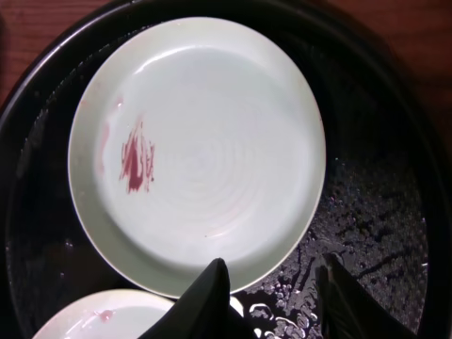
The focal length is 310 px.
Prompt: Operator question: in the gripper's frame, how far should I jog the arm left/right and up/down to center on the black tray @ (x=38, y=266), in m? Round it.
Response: left: 0.19m; down: 0.10m

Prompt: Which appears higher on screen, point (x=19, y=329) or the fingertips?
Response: the fingertips

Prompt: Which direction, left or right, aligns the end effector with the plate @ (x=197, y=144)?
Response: left

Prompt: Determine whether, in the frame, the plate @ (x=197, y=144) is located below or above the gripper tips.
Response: above

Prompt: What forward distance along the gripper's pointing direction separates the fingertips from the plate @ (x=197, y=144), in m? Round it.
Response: 0.13m

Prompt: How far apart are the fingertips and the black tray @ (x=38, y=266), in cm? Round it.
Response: 24cm

